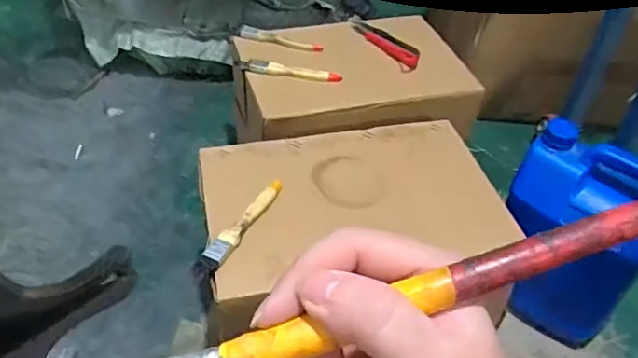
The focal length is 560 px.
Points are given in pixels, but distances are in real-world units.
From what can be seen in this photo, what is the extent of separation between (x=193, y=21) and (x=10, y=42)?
18.83 inches

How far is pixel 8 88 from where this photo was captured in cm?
118.6

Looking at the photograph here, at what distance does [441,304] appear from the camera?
7.59 inches

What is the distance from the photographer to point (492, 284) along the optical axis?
0.631 ft

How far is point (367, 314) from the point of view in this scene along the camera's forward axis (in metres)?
0.176

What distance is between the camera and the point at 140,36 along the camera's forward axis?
1183 millimetres

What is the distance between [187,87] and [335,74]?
0.495 m

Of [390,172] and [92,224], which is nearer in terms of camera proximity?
[390,172]

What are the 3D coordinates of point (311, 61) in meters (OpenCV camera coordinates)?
(-0.013, -0.192, 0.904)

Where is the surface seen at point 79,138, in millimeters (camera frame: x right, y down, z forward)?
(-462, -78, 1075)

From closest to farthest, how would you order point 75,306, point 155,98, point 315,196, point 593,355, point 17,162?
point 75,306 → point 315,196 → point 593,355 → point 17,162 → point 155,98

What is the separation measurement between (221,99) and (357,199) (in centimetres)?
60.9

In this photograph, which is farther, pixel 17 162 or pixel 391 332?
pixel 17 162

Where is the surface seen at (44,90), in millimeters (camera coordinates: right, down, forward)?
(-587, -188, 1190)

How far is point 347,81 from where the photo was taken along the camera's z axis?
873 mm

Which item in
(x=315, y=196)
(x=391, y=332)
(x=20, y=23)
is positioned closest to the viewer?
(x=391, y=332)

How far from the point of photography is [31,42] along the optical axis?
1.318 meters

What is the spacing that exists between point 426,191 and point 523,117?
0.544m

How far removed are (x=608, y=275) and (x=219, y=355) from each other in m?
0.618

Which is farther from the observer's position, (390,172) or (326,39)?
(326,39)

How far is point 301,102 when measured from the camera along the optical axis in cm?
87.8

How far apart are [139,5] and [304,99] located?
1.923 ft

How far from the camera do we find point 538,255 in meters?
0.195
